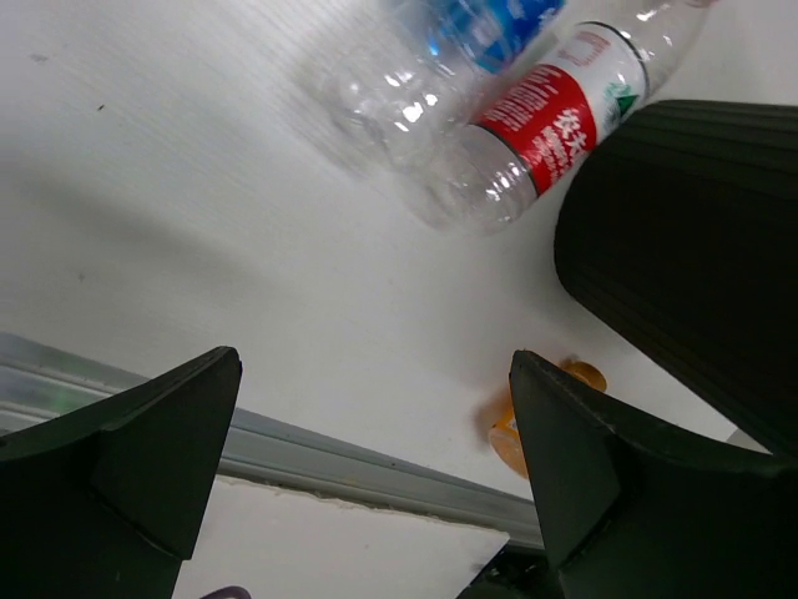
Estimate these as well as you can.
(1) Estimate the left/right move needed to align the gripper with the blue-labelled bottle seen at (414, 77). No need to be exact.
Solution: right 2 cm
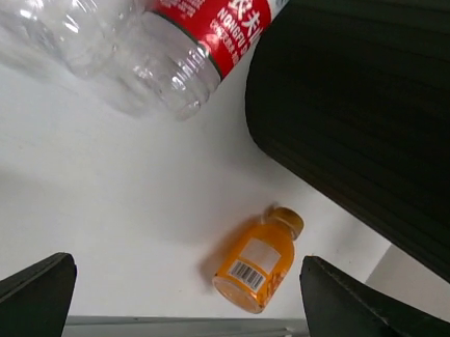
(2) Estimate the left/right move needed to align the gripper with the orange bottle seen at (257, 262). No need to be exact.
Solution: right 6 cm
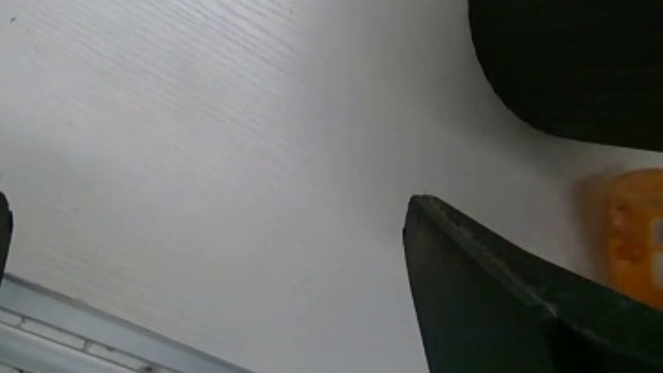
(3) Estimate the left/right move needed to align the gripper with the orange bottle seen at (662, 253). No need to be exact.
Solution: right 28 cm
